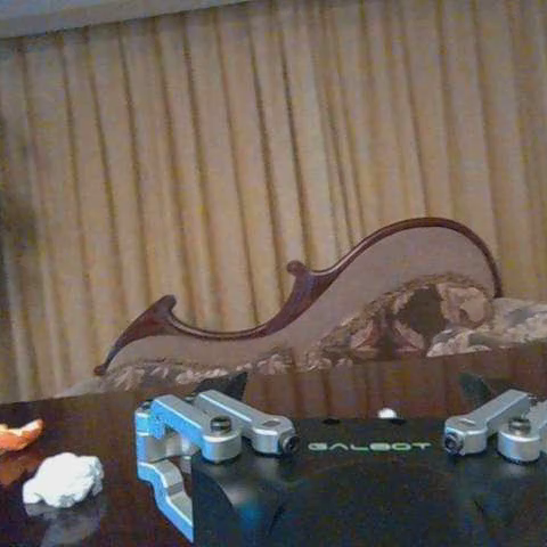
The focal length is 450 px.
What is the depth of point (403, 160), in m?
2.306
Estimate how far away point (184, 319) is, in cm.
234.4
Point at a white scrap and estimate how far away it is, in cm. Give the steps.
Pixel: (64, 480)
Edge pixels: (53, 455), (70, 507)
Size in pixels = sqrt((70 - 53)^2 + (507 - 455)^2) = 55 px
Actual size ≈ 4.3 cm
Distance from the camera = focal length * actual size / size in pixels = 450 * 4.3 / 55 = 35.2 cm
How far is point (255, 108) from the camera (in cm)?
229.8
